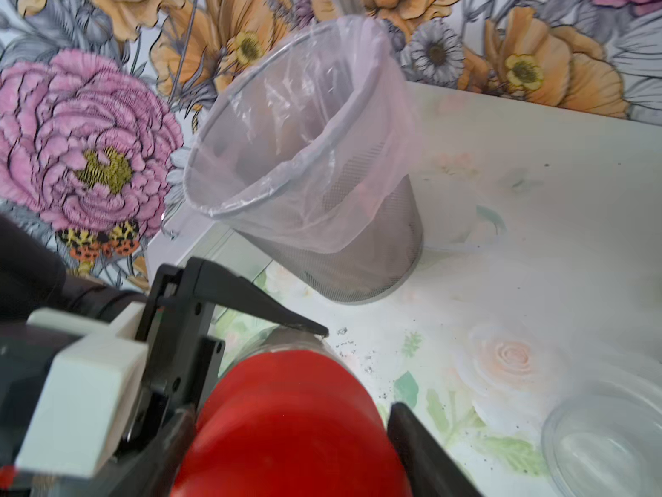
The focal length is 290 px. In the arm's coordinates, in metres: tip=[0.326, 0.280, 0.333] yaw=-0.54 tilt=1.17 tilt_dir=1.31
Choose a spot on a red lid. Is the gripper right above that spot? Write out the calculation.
Red lid: at (292, 435)
Spot straight below the gripper: (293, 416)
Offset right in the picture ≈ 0.014 m
Offset up in the picture ≈ -0.007 m
Picture right, in the arm's axes = (cos(yaw), sin(yaw)) = (cos(-0.54), sin(-0.54)) = (0.858, -0.514)
Picture up, in the arm's axes = (-sin(yaw), cos(yaw)) = (0.514, 0.858)
Move = offset right * picture right + offset up * picture up = 0.014 * (0.858, -0.514) + (-0.007) * (0.514, 0.858) = (0.008, -0.013) m
New position = tip + move = (0.326, 0.280) + (0.008, -0.013) = (0.334, 0.267) m
Length of the move = sqrt(0.008^2 + (-0.013)^2) = 0.015 m
Lined up (within 0.02 m)? 0.015 < 0.02, so yes
